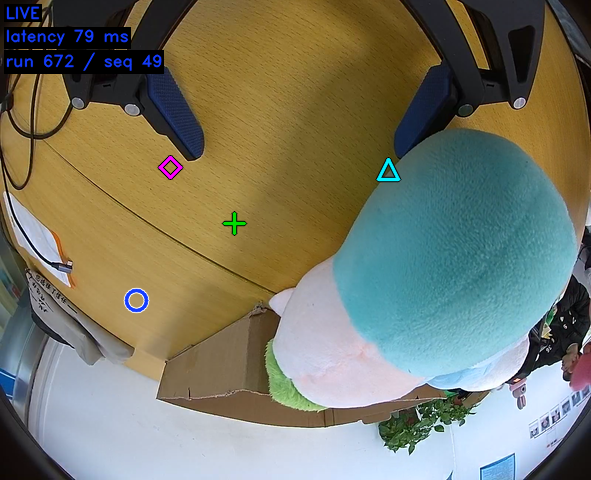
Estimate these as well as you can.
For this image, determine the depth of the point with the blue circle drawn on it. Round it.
0.21 m
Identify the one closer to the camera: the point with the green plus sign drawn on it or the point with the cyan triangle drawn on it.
The point with the cyan triangle drawn on it
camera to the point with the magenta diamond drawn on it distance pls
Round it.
0.12 m
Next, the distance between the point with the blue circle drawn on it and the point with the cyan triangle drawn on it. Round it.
0.29 m
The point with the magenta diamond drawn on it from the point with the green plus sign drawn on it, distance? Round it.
0.06 m
